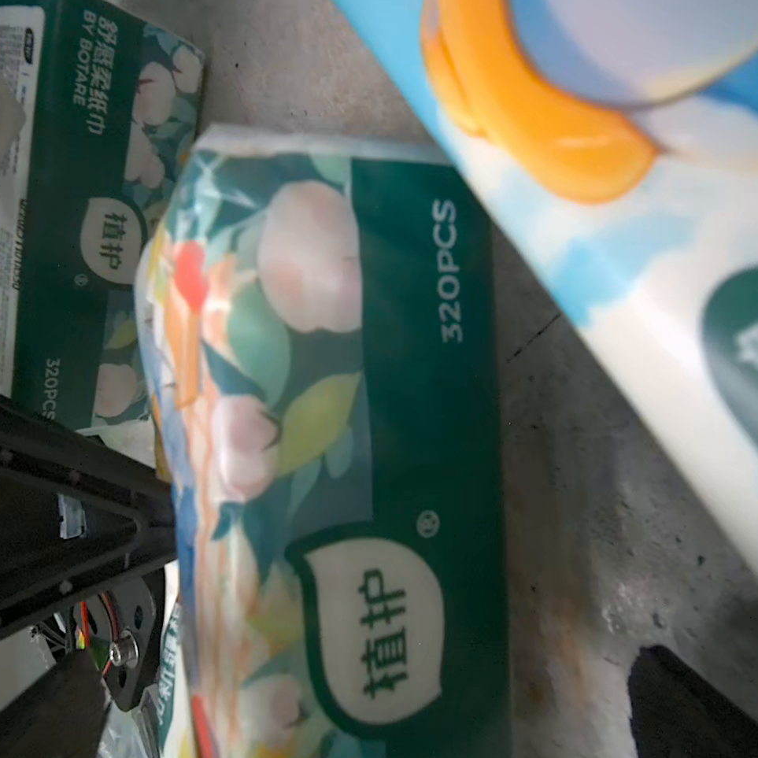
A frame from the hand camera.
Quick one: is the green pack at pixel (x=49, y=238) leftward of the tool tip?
yes

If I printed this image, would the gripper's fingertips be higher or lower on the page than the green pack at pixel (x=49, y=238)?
lower

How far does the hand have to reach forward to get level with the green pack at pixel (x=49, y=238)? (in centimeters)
11.4

